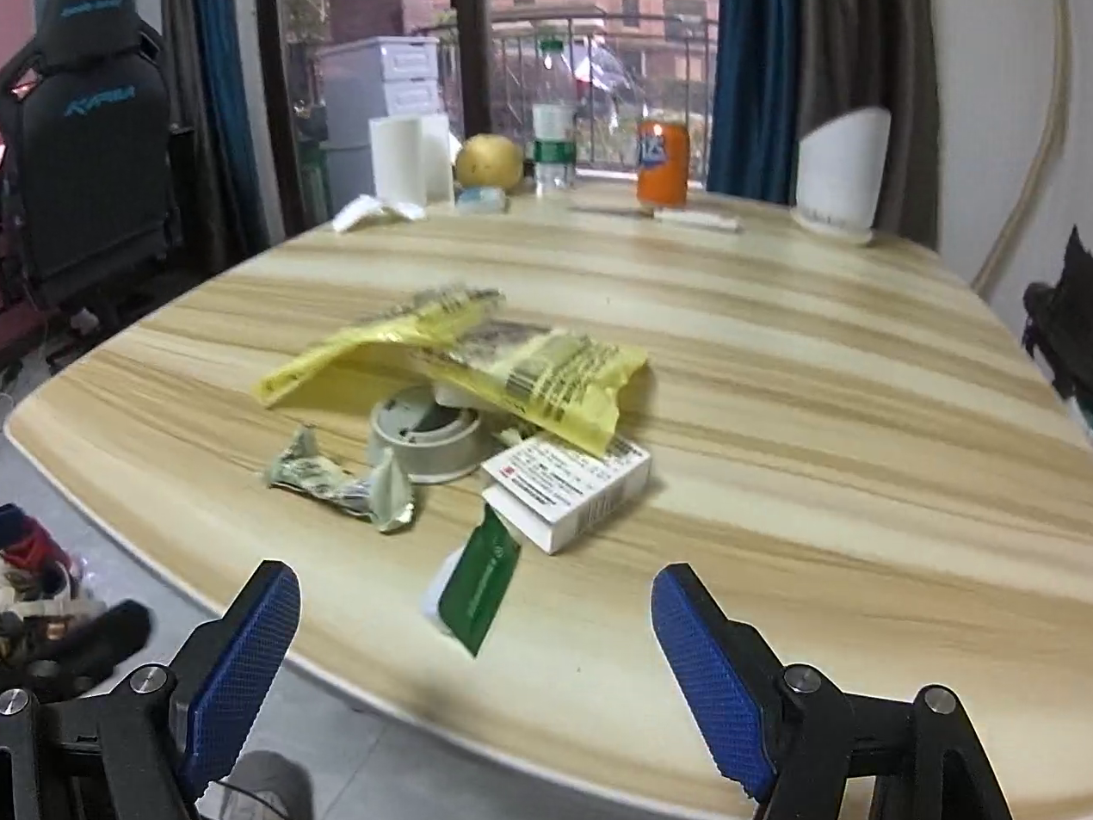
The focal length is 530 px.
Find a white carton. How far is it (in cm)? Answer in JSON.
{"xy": [552, 489], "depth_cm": 18.5}
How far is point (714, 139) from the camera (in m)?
1.111
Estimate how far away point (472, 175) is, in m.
0.615
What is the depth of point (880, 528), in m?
0.172
